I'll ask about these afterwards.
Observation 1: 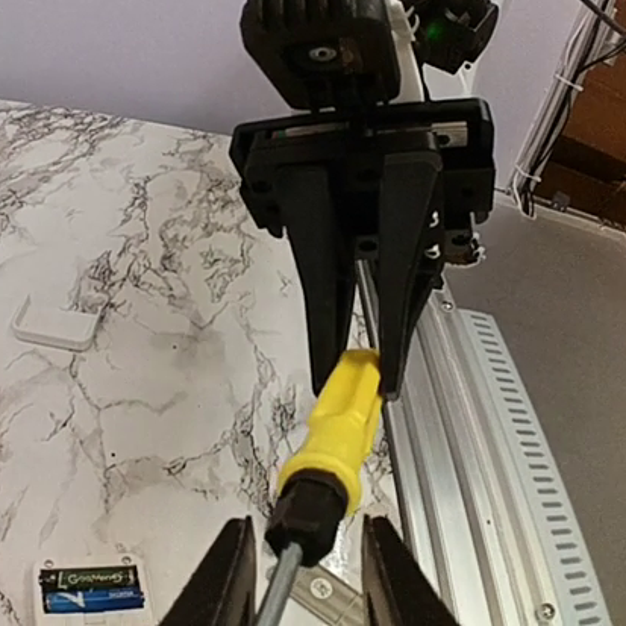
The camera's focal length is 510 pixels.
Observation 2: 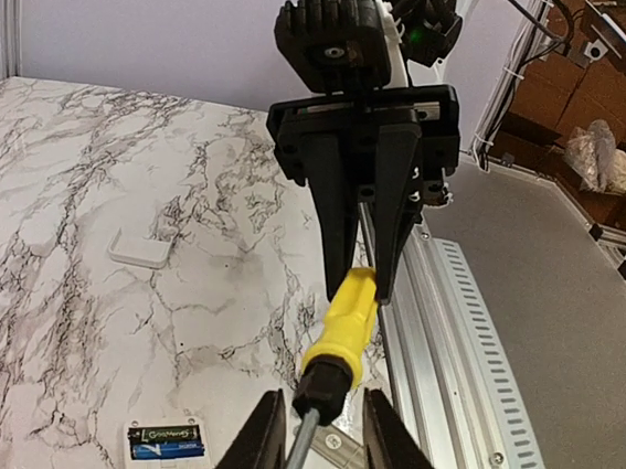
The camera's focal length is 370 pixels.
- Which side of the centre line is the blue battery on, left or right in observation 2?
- Left
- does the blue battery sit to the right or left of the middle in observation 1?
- Left
